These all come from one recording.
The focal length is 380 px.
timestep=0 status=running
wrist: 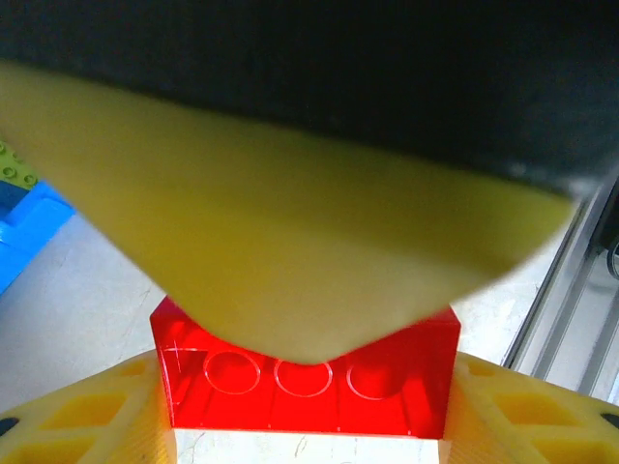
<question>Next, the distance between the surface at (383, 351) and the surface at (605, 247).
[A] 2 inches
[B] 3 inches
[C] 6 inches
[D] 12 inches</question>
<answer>[D] 12 inches</answer>
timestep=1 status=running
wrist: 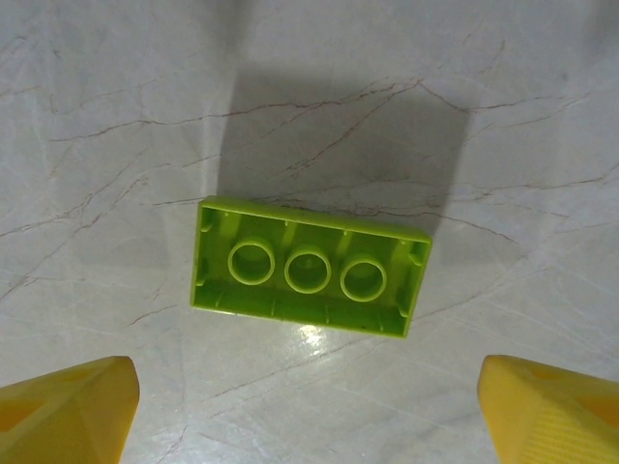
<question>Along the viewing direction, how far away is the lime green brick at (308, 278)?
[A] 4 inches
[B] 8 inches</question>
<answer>[A] 4 inches</answer>
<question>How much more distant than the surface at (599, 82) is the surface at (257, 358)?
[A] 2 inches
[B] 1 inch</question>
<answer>[B] 1 inch</answer>
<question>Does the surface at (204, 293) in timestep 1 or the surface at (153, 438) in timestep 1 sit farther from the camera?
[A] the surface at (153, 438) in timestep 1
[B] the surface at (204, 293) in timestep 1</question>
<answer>[A] the surface at (153, 438) in timestep 1</answer>
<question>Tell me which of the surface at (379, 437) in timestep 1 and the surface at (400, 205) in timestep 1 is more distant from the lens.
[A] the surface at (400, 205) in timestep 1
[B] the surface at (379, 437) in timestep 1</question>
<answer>[B] the surface at (379, 437) in timestep 1</answer>
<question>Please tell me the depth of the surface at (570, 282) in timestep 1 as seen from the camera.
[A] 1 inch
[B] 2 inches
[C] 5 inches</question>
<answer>[C] 5 inches</answer>
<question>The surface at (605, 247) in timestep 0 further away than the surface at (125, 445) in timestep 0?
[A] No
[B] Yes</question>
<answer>[B] Yes</answer>
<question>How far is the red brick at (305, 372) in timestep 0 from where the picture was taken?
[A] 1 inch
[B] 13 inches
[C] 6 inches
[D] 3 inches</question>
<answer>[D] 3 inches</answer>
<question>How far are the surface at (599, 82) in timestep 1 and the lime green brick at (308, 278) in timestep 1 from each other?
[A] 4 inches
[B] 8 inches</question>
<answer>[A] 4 inches</answer>
